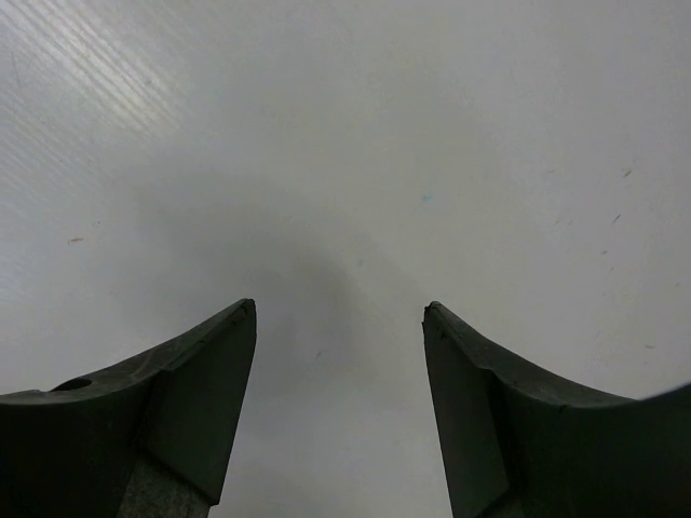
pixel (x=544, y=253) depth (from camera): 32.1 centimetres.
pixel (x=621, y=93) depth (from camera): 31.6 centimetres.
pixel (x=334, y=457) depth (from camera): 28.8 centimetres.
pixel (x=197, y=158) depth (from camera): 21.4 centimetres.
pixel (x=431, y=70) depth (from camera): 25.2 centimetres.
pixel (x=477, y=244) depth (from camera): 29.4 centimetres.
